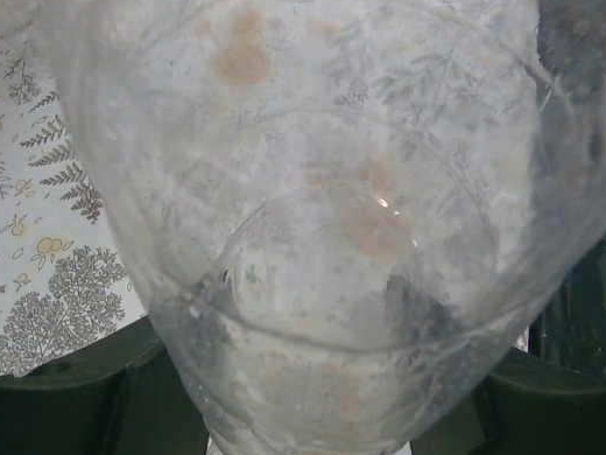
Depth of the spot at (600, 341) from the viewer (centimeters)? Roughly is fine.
Maybe 29cm.
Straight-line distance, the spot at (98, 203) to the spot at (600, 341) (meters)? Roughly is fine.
Just about 0.35m.
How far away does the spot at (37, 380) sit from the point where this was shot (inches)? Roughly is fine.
Estimated at 3in.
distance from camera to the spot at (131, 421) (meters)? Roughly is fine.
Depth: 0.07m.
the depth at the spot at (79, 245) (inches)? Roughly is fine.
Roughly 12in.
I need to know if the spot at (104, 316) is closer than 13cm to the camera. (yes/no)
No.
